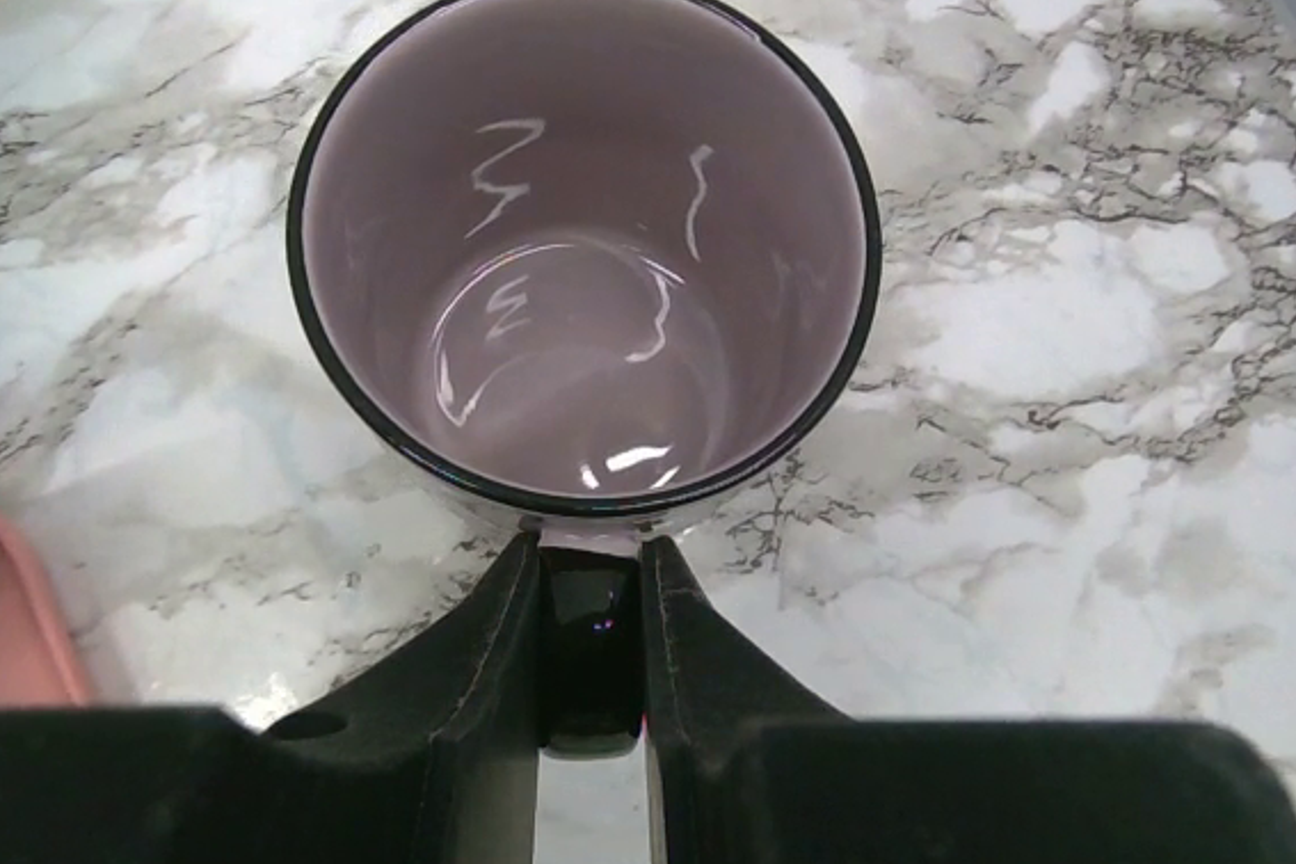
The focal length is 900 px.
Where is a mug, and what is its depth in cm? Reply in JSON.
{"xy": [581, 232], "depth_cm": 18.2}
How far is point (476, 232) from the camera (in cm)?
17.5
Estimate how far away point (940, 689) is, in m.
0.224
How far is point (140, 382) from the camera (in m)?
0.210
